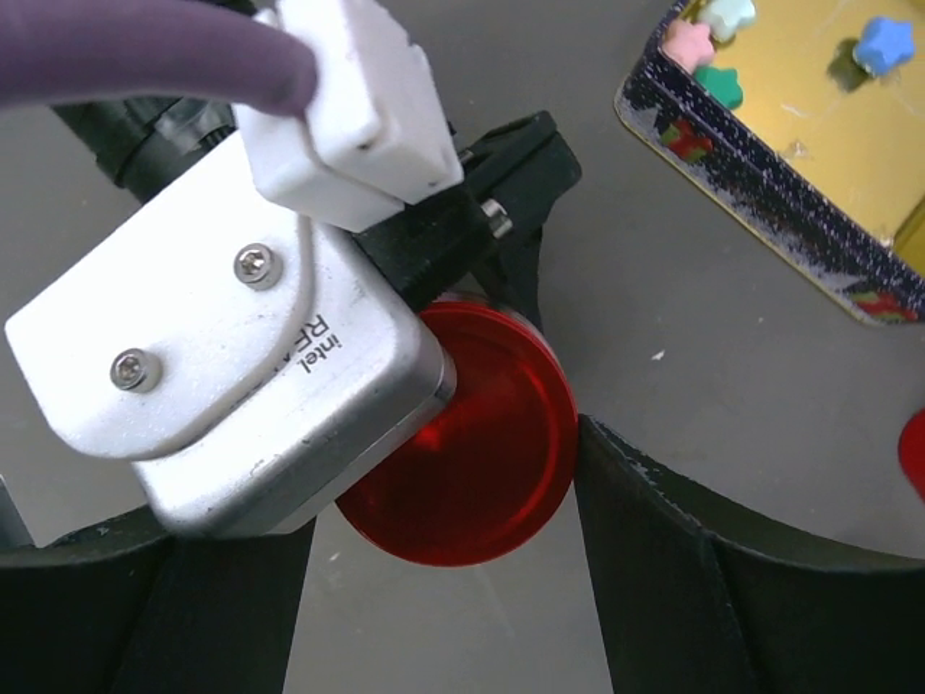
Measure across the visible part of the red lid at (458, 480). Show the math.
True size ≈ 6.3 cm
Endpoints: (422, 562), (527, 328)
Size in the image = √((527 − 422)² + (562 − 328)²) = 256 px
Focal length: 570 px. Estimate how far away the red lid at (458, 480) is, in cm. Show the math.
Depth = focal length × true size ÷ size in the image = 570 × 6.3 ÷ 256 = 14.0 cm
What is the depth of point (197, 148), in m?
0.131
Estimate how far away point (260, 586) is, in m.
0.099
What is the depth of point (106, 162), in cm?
14.2
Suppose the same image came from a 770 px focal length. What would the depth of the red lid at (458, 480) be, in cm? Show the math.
Depth = focal length × true size ÷ size in the image = 770 × 6.3 ÷ 256 = 18.9 cm
